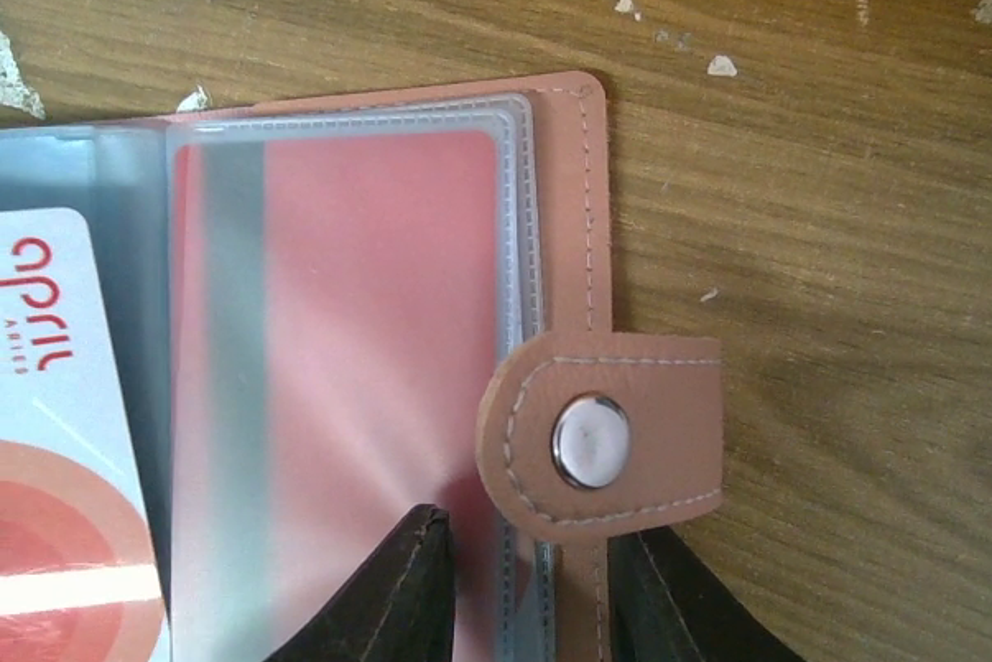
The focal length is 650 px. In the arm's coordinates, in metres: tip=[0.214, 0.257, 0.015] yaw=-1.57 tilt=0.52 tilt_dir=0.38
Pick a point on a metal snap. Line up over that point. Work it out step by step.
Metal snap: at (589, 440)
Spot straight below the gripper: (532, 541)
Gap right in the image: about 0.012 m
Gap up in the image: about 0.020 m
Image right, in the arm's axes = (cos(yaw), sin(yaw)) = (cos(-1.57), sin(-1.57)) = (0.001, -1.000)
Image up, in the arm's axes = (-sin(yaw), cos(yaw)) = (1.000, 0.001)
Move = gap right * image right + gap up * image up = 0.012 * (0.001, -1.000) + 0.020 * (1.000, 0.001) = (0.020, -0.012) m
Target = tip + move = (0.214, 0.257) + (0.020, -0.012) = (0.234, 0.245) m
Length of the move = sqrt(0.020^2 + (-0.012)^2) = 0.023 m
Lined up before moving (within 0.02 m)? 0.023 >= 0.02, so no
